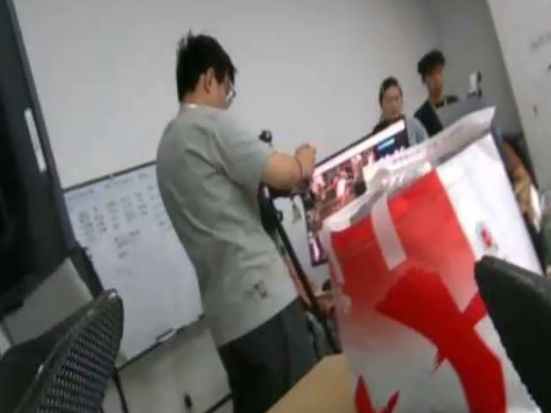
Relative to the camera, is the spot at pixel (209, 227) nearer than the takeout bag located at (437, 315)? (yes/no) No.
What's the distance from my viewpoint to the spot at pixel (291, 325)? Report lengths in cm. 143.5 centimetres.
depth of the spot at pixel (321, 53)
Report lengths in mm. 4619 millimetres.
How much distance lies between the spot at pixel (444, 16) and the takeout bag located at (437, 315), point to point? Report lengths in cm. 624.6 centimetres.
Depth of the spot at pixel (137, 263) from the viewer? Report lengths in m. 2.619 metres.
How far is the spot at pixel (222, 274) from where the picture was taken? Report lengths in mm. 1380 millimetres.
